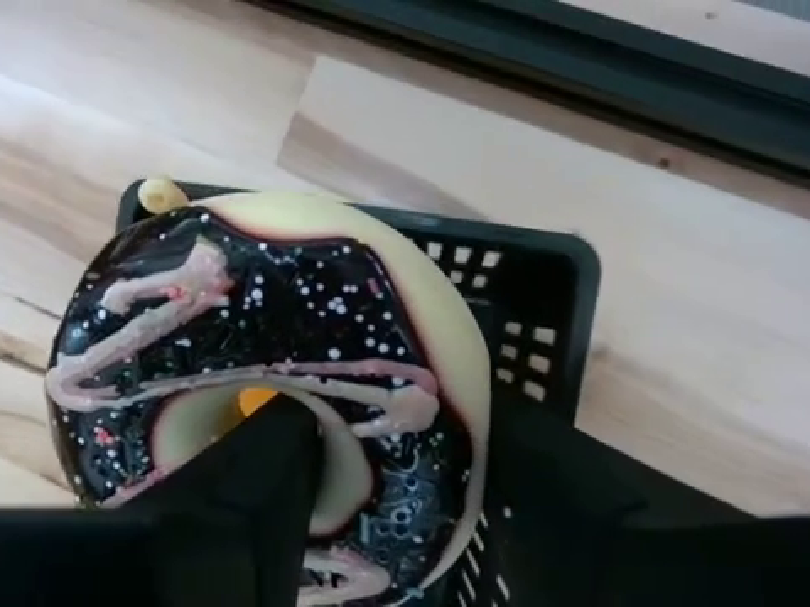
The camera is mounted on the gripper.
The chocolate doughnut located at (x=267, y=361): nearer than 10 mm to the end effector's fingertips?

nope

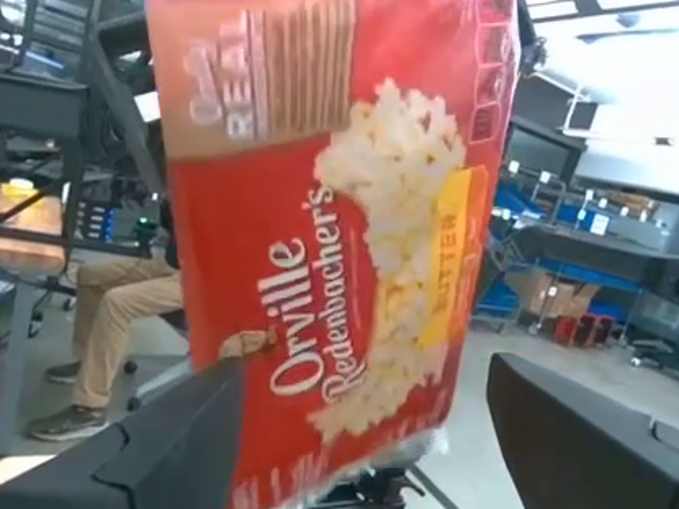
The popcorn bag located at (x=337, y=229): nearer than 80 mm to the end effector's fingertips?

yep

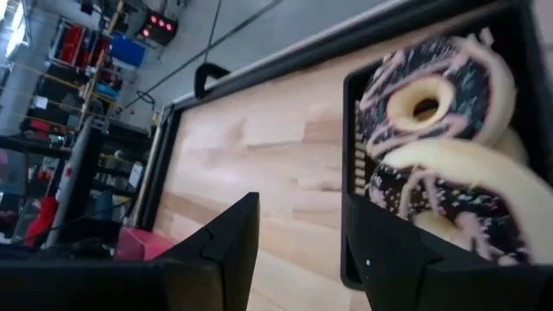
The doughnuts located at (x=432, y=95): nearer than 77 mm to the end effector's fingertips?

nope

